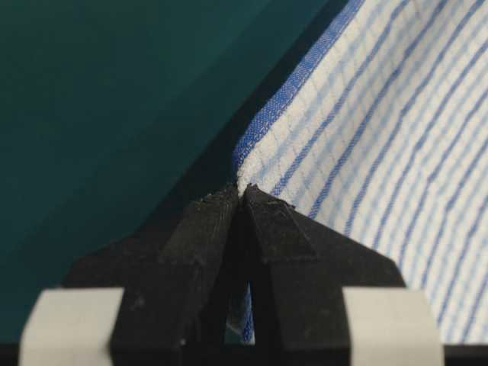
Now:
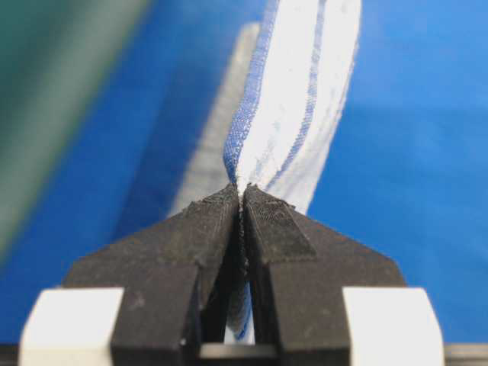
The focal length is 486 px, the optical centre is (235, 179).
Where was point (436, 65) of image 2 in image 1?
out of view
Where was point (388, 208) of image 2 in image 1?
out of view
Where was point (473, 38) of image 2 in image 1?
out of view
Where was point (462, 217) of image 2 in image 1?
out of view
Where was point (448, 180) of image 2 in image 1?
out of view
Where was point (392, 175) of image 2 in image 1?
out of view
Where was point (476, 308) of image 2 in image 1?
out of view
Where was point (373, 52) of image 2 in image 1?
out of view
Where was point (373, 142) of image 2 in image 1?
out of view
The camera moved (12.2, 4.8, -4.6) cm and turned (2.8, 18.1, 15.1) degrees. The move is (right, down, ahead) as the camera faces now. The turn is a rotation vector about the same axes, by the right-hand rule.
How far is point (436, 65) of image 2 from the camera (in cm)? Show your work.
Match in image 1: out of view, so can't triangulate
Depth by eye ≈ 42.8 cm
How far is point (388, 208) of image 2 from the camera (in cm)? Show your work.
Match in image 1: out of view, so can't triangulate
Depth by eye ≈ 34.6 cm
